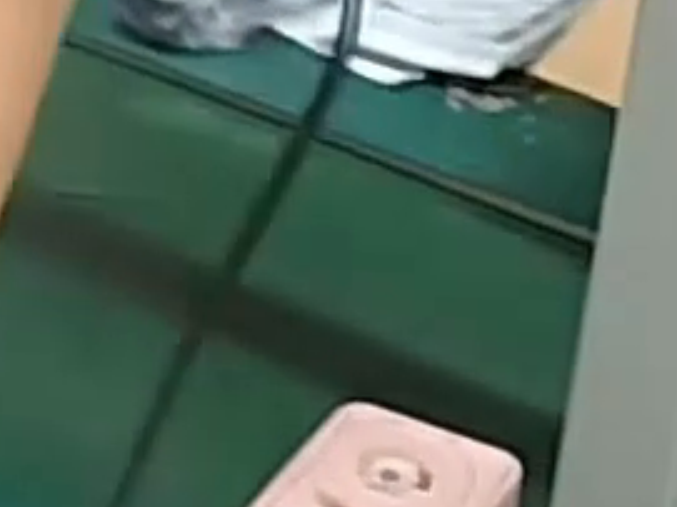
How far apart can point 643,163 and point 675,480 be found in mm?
101

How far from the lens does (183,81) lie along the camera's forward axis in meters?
1.14

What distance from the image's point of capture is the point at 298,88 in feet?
3.79

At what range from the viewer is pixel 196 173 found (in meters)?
1.14

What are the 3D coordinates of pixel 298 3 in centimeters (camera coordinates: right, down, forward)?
(-2.8, -17.9, 118.9)

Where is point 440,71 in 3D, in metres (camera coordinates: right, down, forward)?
(0.070, -0.123, 1.119)

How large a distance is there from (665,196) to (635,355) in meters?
0.05

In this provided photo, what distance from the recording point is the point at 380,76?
43.45 inches

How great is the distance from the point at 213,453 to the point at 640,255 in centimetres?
31.7

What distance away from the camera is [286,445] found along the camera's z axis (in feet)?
2.45

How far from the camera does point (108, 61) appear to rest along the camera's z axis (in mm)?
1120

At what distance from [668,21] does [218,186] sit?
0.74 m

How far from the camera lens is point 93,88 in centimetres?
111.6

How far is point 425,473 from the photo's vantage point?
2.446 feet

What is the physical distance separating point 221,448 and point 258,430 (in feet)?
0.07

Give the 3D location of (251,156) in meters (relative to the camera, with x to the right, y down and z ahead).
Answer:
(-0.061, -0.067, 1.145)

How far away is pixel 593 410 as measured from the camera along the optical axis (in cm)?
48.8
